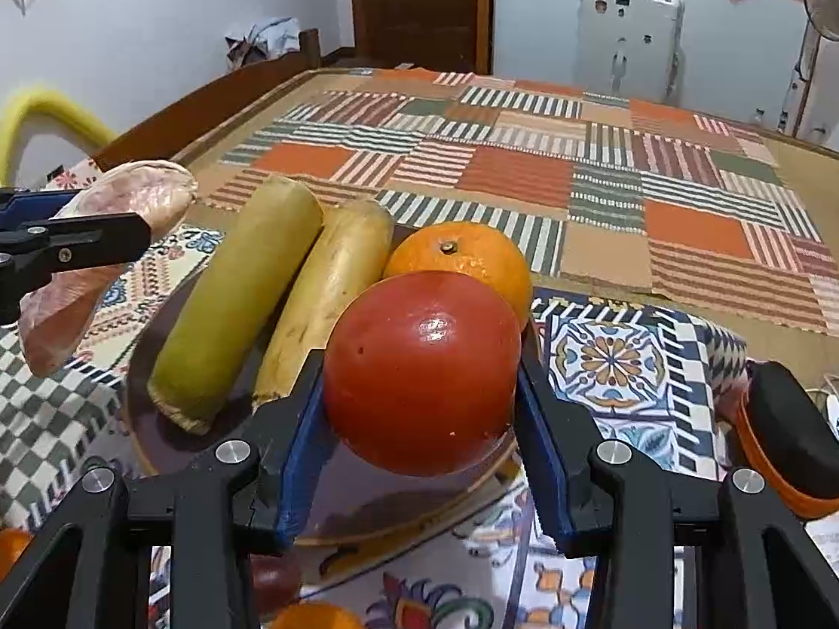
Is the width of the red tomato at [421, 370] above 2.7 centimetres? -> Yes
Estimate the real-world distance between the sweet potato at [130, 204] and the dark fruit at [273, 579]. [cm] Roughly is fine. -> 15 centimetres
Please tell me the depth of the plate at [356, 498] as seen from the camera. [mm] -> 152 millimetres
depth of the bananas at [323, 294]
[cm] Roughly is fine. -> 18 centimetres
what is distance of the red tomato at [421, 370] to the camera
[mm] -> 90 millimetres
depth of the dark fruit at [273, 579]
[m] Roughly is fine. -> 0.12 metres
